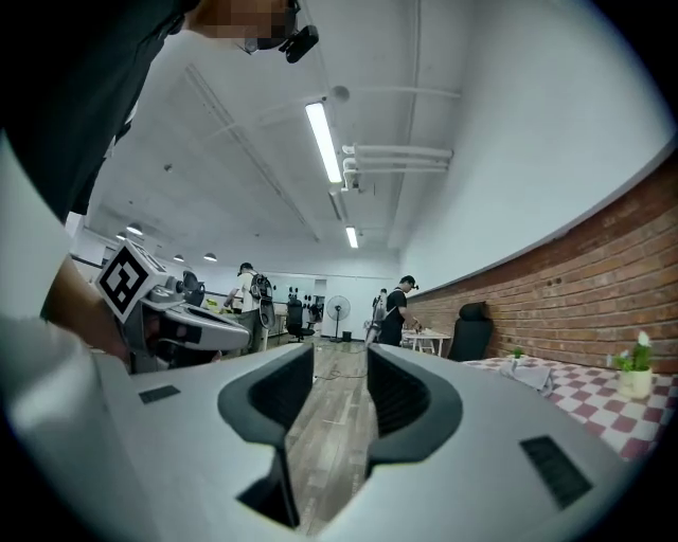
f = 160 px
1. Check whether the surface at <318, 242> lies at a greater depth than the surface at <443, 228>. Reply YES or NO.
YES.
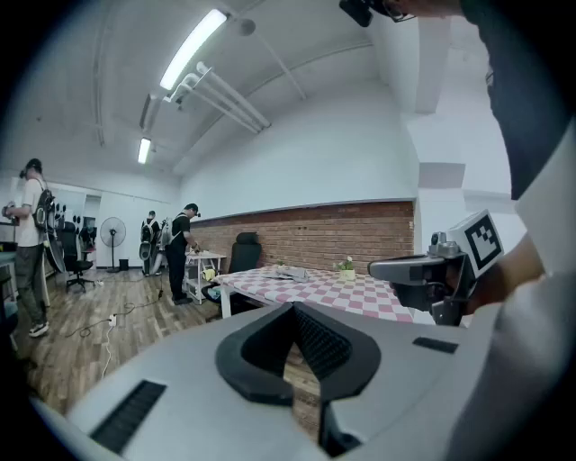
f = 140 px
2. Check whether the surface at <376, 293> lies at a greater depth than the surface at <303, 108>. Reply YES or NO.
NO.
